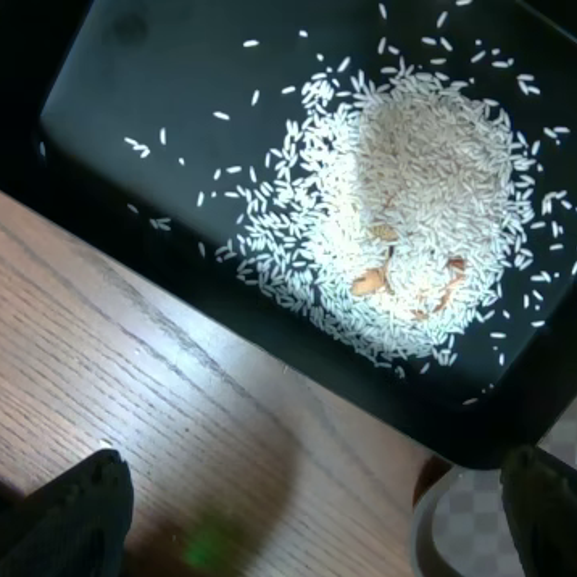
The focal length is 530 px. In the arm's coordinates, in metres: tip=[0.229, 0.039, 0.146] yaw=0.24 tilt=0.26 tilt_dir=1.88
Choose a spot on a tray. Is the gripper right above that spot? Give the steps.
Tray: pixel (91, 73)
Going straight down, the gripper lands at: (316, 299)
Gap right in the image ≈ -0.101 m
Gap up in the image ≈ 0.101 m
Image right, in the arm's axes = (cos(yaw), sin(yaw)) = (cos(0.24), sin(0.24)) = (0.971, 0.238)
Image up, in the arm's axes = (-sin(yaw), cos(yaw)) = (-0.238, 0.971)
Move = gap right × image right + gap up × image up = -0.101 × (0.971, 0.238) + 0.101 × (-0.238, 0.971) = (-0.122, 0.074) m
Goal = tip + move = (0.229, 0.039) + (-0.122, 0.074) = (0.107, 0.113) m
Length of the move = √((-0.122)² + 0.074²) = 0.143 m
Lined up (within 0.02 m)? 0.143 ≥ 0.02, so no
